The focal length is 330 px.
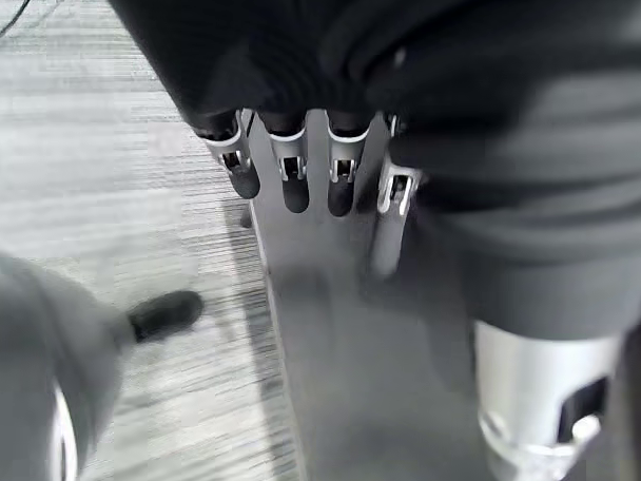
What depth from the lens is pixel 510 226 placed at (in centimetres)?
6.5

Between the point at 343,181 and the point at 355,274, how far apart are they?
0.272 feet

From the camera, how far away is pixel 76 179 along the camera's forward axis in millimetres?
534

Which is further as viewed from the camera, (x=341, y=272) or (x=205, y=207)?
(x=205, y=207)

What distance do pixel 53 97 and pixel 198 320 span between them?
0.424m

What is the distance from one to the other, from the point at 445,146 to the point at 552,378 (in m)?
0.055

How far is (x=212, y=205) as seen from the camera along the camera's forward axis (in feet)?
1.941

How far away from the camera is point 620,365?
0.100 m

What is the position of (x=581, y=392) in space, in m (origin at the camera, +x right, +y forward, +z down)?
(0.057, 0.069, 0.033)

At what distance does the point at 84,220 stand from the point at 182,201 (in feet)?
0.485

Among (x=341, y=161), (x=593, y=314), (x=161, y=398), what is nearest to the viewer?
(x=593, y=314)

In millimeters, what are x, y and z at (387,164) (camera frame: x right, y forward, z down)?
(28, 139, -31)

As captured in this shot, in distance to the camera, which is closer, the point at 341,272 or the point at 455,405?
the point at 455,405

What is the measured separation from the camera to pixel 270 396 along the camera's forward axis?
584 millimetres

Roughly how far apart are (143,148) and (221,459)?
545 millimetres

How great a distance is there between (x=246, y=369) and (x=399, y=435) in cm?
43.6

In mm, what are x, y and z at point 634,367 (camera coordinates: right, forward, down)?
(96, 98, 39)

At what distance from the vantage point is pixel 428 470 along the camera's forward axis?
18.2 centimetres

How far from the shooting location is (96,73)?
1.853 feet

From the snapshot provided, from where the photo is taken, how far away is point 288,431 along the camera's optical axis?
58.6 cm

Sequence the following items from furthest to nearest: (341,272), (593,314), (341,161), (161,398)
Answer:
(161,398) → (341,272) → (341,161) → (593,314)

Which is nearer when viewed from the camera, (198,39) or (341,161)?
(198,39)

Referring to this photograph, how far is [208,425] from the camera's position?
0.544 meters
